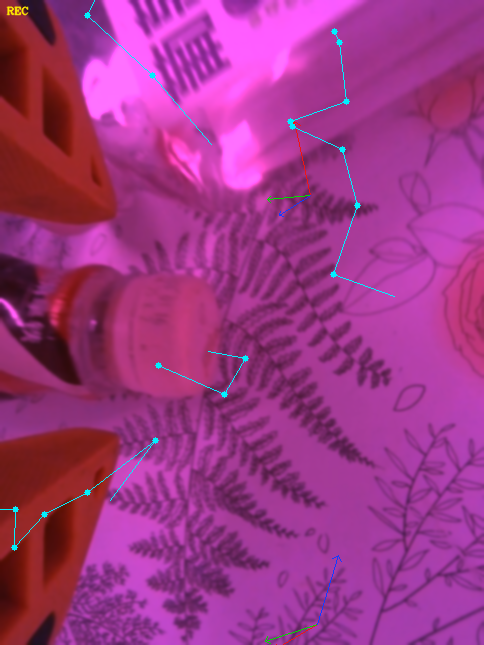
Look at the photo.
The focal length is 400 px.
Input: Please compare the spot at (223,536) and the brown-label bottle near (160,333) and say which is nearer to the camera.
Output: brown-label bottle near (160,333)
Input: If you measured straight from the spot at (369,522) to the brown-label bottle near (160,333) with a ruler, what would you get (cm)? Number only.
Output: 7.3
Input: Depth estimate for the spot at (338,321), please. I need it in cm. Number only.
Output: 10.7
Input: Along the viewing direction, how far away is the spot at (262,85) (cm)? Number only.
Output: 7.6
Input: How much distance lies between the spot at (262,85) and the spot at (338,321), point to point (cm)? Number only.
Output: 5.9
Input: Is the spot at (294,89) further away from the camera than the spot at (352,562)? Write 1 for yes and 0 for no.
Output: 0
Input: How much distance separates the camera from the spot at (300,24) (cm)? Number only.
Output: 7.0
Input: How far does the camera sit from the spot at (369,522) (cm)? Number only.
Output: 10.4
